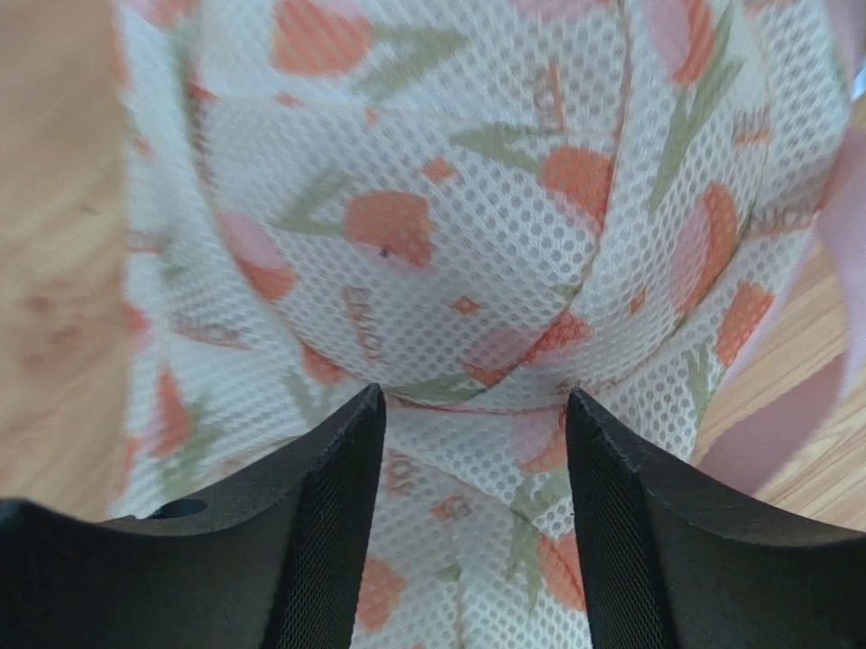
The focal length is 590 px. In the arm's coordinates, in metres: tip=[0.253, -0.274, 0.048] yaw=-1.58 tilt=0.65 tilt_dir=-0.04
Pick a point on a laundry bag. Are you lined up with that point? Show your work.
Laundry bag: at (489, 204)
Spot straight below the gripper: (474, 400)
Offset right in the picture ≈ 0.002 m
Offset up in the picture ≈ 0.050 m
Picture right, in the arm's axes = (cos(yaw), sin(yaw)) = (cos(-1.58), sin(-1.58)) = (-0.009, -1.000)
Picture up, in the arm's axes = (-sin(yaw), cos(yaw)) = (1.000, -0.009)
Move = offset right × picture right + offset up × picture up = 0.002 × (-0.009, -1.000) + 0.050 × (1.000, -0.009) = (0.050, -0.002) m
Target = tip + move = (0.253, -0.274) + (0.050, -0.002) = (0.303, -0.276) m
Distance to move = √(0.050² + (-0.002)²) = 0.050 m
Lined up (within 0.02 m)? 0.050 ≥ 0.02, so no
